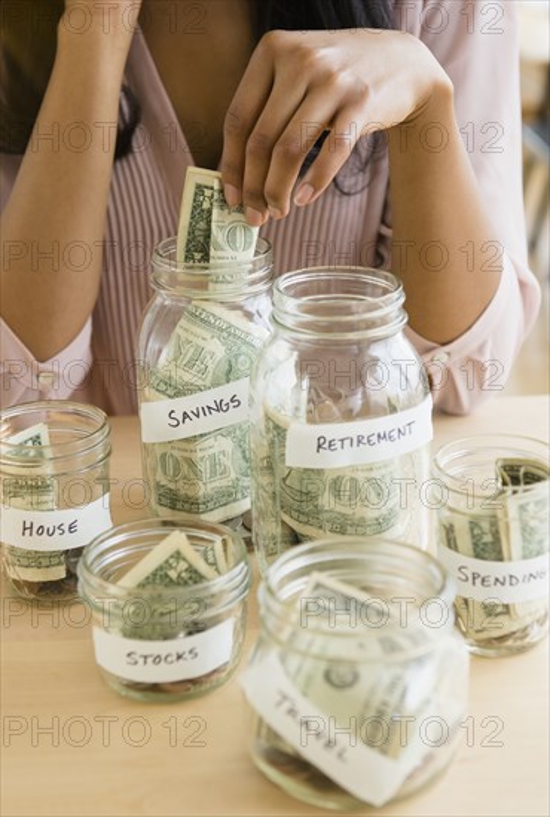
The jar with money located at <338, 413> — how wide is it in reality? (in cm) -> 10.2
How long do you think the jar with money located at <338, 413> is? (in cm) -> 15.4
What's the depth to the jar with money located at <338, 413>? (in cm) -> 97.0
